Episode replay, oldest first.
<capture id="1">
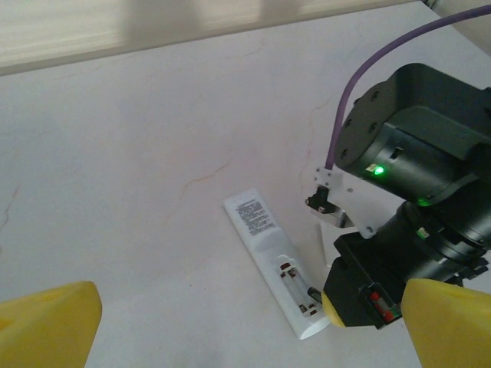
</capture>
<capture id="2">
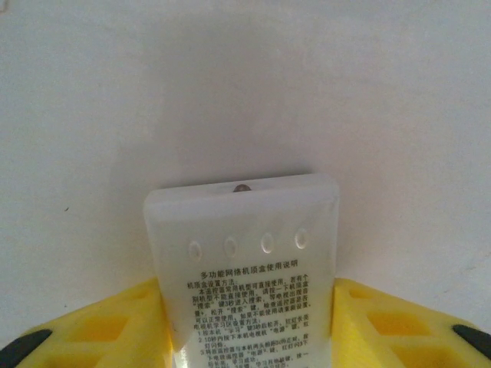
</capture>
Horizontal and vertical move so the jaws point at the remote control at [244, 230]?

left 0.1 inches / up 1.3 inches

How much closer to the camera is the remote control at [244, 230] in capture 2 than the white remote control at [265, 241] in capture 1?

11.4 inches

